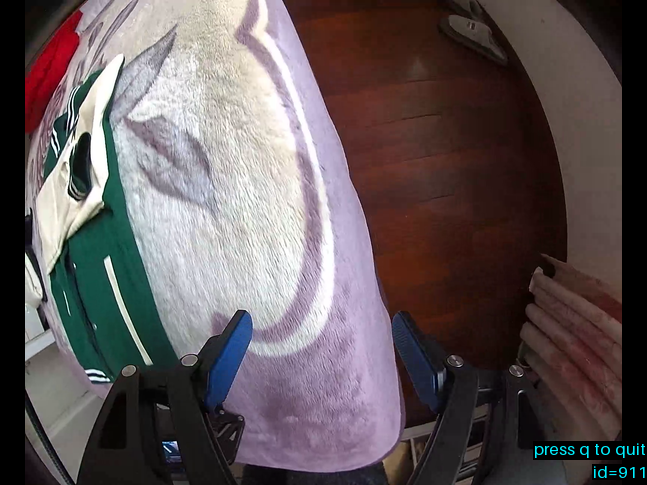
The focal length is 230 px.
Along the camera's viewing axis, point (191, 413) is 46 mm out.
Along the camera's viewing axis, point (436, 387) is 64 mm out.
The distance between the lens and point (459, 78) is 413 mm.
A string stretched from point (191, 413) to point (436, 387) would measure 80 mm.
